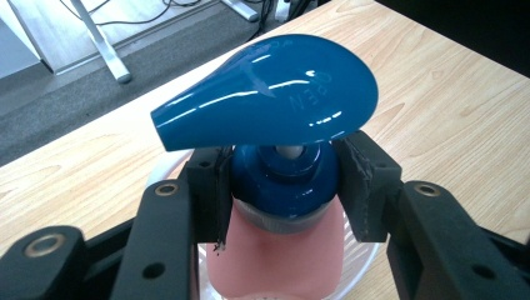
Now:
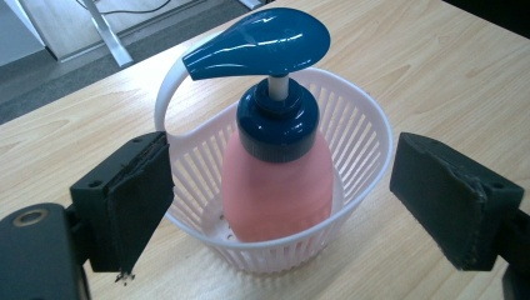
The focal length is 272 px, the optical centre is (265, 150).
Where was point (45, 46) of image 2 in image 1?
[41, 60]
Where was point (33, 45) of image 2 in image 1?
[28, 59]
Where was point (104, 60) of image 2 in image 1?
[100, 73]
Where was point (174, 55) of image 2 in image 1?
[167, 93]
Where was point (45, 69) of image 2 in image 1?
[41, 82]
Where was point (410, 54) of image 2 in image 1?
[404, 91]
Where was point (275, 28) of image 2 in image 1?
moved
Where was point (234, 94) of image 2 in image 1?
hidden
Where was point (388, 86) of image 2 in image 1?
[382, 127]
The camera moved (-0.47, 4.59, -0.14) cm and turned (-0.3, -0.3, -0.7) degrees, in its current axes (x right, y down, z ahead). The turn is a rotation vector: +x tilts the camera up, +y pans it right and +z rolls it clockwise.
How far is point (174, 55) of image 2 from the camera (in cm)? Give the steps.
In image 1: (167, 93)
Lens distortion: small
Without the rotation = (167, 93) rotated by (0.3, 0.3, 0.7) degrees = (169, 90)
Parallax in y = 90 - 55 = 35 px
Pixels from centre = 90 - 150 = -60 px
Depth = (focal length * move down - pixels from centre * move ahead) / parallax = (272 * 4.59 - (-60) * (-0.14)) / 35 = (1248.48 - 8.4) / 35 = 1240.08 / 35 = 35.4 cm
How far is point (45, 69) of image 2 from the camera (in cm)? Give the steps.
In image 1: (41, 82)
Lens distortion: small
Without the rotation = (41, 82) rotated by (0.3, 0.3, 0.7) degrees = (44, 78)
Parallax in y = 78 - 69 = 9 px, too small to triangulate
Estimated depth ~ 132.0 cm
